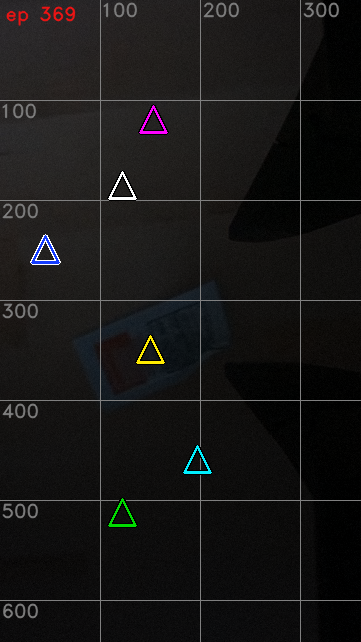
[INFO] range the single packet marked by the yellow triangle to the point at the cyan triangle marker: 4.8 cm
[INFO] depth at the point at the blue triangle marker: 14.9 cm
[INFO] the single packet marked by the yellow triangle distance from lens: 14.6 cm
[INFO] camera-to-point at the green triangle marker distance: 14.9 cm
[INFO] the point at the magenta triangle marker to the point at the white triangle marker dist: 2.8 cm
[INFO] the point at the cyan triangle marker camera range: 14.7 cm
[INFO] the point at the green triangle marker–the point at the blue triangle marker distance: 11.1 cm
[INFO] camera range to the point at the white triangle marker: 14.7 cm
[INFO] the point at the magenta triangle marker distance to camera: 14.6 cm
